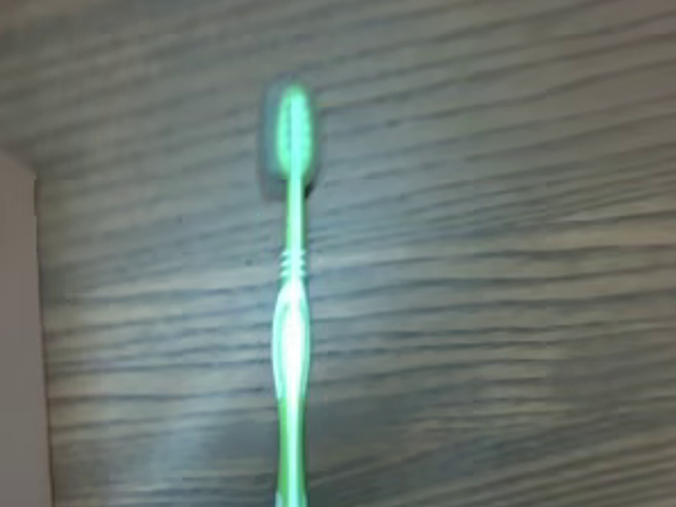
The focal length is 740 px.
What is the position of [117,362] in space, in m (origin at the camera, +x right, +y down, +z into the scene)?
(-0.077, 0.038, 0.255)

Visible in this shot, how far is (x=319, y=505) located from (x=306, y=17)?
0.581 feet

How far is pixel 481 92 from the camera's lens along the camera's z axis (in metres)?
0.277

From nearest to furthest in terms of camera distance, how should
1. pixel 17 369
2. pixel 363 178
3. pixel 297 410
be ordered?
pixel 17 369, pixel 297 410, pixel 363 178

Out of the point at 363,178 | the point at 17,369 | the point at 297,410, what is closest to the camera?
the point at 17,369

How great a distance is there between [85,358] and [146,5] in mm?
131

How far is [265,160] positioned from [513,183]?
0.090 metres

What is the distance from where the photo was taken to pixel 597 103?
27.8cm

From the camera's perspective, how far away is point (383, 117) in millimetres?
274

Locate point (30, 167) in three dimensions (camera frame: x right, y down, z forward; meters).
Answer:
(-0.111, -0.031, 0.264)

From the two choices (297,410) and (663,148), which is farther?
(663,148)

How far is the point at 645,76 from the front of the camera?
28.1cm

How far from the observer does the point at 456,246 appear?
26.7 centimetres

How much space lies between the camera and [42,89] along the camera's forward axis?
0.884 feet

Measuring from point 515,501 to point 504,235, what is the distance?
0.094 m

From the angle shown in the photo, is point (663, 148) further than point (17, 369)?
Yes

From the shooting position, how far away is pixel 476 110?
0.276 m

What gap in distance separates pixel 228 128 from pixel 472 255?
99 mm

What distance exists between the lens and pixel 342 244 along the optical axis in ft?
0.871

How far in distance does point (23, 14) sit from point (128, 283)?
4.25 inches

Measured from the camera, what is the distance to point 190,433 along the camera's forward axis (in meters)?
0.253

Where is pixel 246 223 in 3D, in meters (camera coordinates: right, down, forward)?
(-0.033, -0.010, 0.265)

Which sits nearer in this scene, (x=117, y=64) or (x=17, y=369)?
(x=17, y=369)
